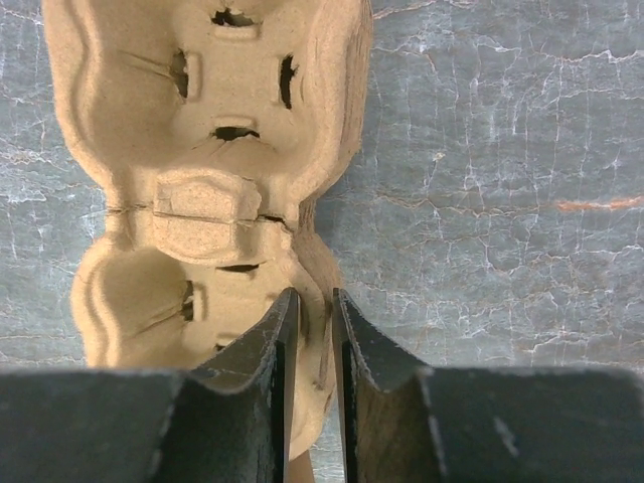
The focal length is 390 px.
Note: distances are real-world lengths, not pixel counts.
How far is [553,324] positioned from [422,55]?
0.189 meters

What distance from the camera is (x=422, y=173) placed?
22.7 cm

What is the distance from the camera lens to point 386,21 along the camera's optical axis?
0.206 meters

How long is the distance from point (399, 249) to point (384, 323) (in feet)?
0.160

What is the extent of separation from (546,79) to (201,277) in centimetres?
21.3

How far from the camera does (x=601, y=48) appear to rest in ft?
0.713

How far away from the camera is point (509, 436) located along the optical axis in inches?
1.22

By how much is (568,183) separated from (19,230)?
319 mm

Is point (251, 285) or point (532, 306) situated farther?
point (532, 306)

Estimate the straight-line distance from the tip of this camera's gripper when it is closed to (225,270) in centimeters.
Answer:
4.0

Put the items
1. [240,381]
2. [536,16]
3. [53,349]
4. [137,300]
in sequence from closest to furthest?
[240,381], [137,300], [536,16], [53,349]

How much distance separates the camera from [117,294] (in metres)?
0.143

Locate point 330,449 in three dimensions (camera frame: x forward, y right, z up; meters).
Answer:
(0.267, 0.007, -0.141)

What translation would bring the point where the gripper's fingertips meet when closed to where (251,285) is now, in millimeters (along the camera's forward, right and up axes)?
(11, -26, 3)

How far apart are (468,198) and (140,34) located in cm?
18.5

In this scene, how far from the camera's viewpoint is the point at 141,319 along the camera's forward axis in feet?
0.499

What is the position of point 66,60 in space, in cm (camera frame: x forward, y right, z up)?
(11.8, -7.7, 5.5)

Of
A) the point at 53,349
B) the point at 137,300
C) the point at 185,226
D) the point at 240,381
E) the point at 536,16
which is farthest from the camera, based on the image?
the point at 53,349

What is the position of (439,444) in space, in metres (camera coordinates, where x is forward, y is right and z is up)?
(0.031, 0.009, -0.016)

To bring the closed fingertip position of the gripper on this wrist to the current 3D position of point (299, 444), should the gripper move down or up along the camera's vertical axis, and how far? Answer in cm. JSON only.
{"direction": "down", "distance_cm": 6.2}

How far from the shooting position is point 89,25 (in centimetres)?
11.7

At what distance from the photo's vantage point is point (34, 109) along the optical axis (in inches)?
8.05

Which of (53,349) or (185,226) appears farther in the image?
(53,349)

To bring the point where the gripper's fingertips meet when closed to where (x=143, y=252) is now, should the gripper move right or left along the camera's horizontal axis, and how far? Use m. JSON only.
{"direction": "left", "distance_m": 0.062}

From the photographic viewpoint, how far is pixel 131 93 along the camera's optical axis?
136mm

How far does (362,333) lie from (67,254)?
20.0cm
